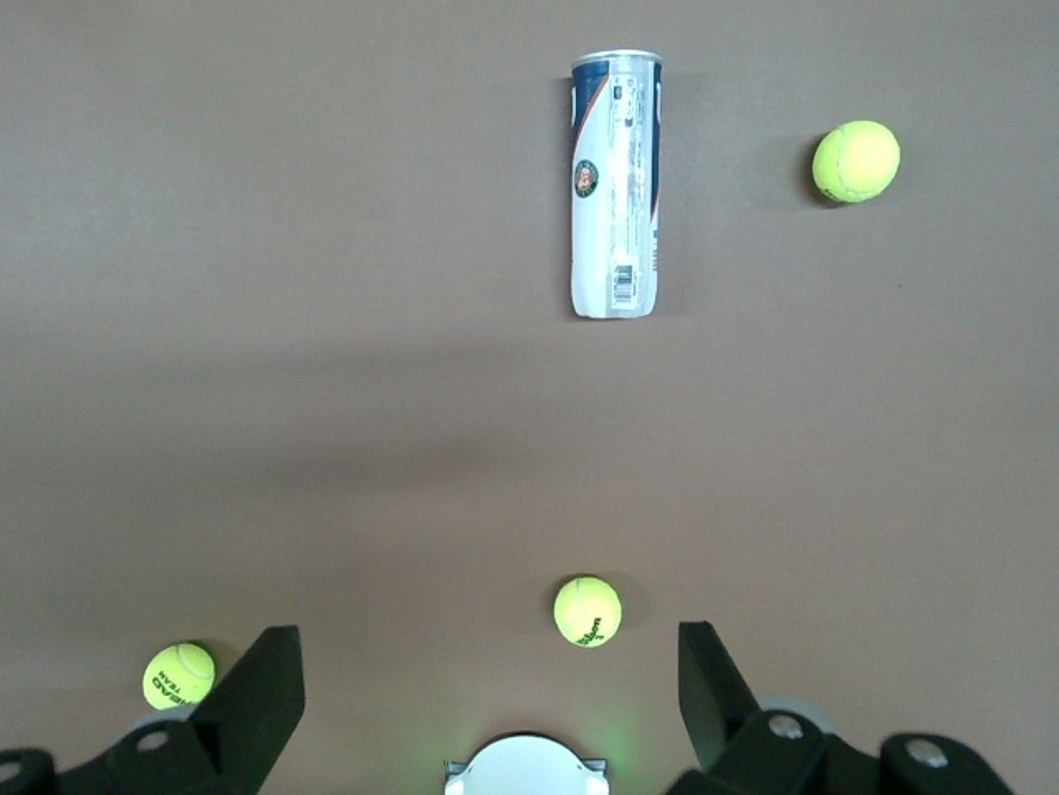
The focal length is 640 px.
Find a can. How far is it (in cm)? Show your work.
Pixel: (618, 181)
Edges: (614, 318), (616, 50)
Apparent size = sqrt((616 - 614)^2 + (318 - 50)^2) = 268 px
Actual size: about 21.3 cm
Depth = focal length * actual size / apparent size = 640 * 21.3 / 268 = 50.9 cm
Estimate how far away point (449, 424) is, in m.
0.641
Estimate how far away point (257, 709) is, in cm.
12.4
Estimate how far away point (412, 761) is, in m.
0.745
